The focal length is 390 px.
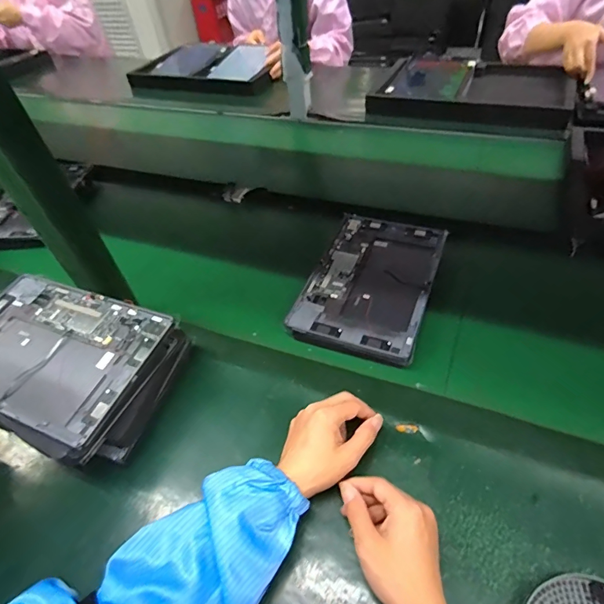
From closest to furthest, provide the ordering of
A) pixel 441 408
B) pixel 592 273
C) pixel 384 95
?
1. pixel 441 408
2. pixel 592 273
3. pixel 384 95

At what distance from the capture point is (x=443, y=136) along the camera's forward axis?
35.35 inches

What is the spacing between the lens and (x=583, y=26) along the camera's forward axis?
893 millimetres

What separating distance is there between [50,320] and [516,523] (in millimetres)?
558

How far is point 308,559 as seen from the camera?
1.179 feet

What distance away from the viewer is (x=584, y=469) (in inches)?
15.10

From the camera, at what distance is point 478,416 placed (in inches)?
16.95

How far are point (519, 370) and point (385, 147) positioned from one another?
2.114 feet

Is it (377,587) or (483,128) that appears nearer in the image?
(377,587)

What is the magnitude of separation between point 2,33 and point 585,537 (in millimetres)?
2294

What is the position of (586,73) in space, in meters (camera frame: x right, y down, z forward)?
(0.611, -0.485, 0.885)

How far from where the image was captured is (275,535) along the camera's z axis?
334mm

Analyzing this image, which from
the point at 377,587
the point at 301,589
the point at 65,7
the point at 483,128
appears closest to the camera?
the point at 377,587

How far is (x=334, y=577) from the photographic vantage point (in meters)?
0.343

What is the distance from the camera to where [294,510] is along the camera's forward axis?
346 millimetres

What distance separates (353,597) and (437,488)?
12.8 cm

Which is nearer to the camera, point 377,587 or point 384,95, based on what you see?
point 377,587

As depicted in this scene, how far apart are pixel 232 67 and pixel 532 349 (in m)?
1.213

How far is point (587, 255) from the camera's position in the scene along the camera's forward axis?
0.587 m

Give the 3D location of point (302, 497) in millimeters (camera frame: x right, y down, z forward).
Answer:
(0, 182, 352)

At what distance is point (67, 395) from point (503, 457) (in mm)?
490

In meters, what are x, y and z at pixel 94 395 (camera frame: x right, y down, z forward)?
(-0.217, 0.098, 0.405)

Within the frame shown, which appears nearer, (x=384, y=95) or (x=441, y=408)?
(x=441, y=408)
